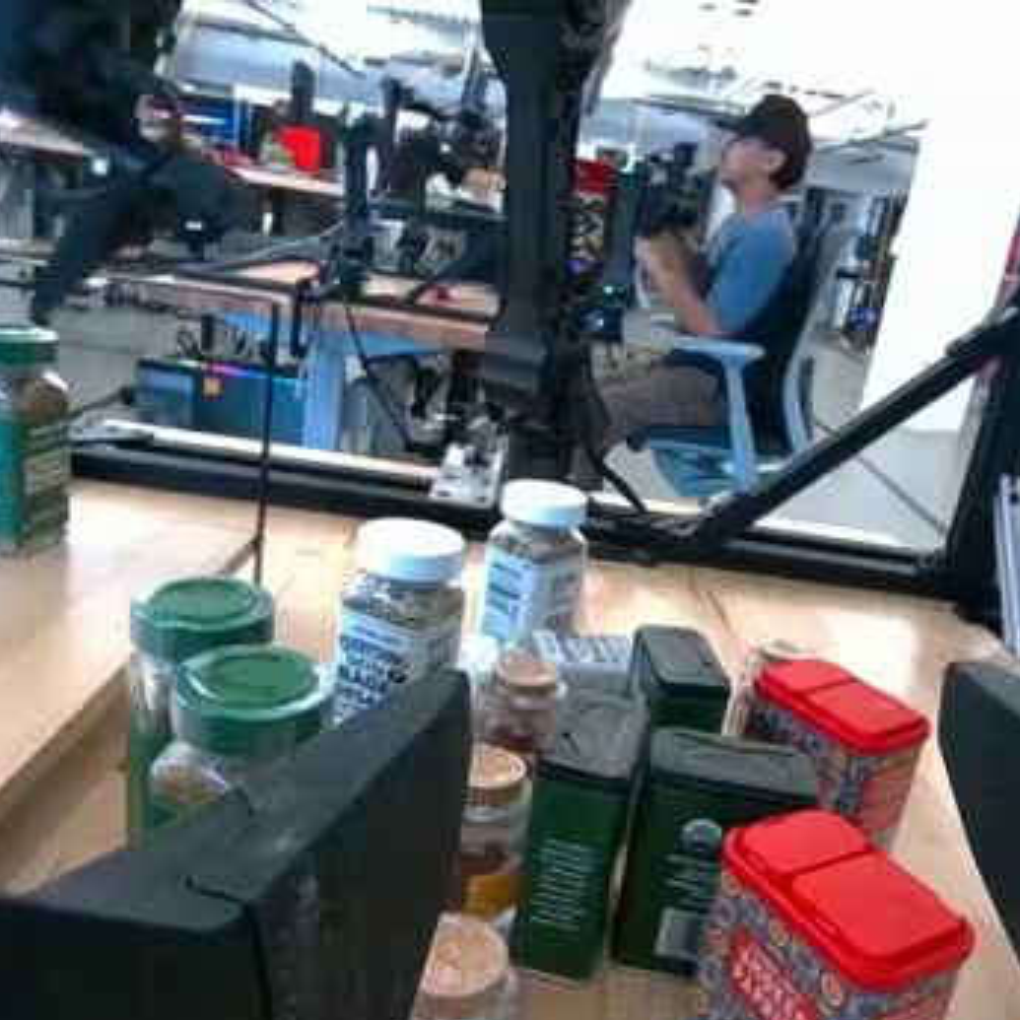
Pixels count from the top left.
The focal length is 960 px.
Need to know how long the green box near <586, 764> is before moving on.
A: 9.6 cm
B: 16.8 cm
A
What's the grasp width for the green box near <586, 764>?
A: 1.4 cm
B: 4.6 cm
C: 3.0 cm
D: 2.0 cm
C
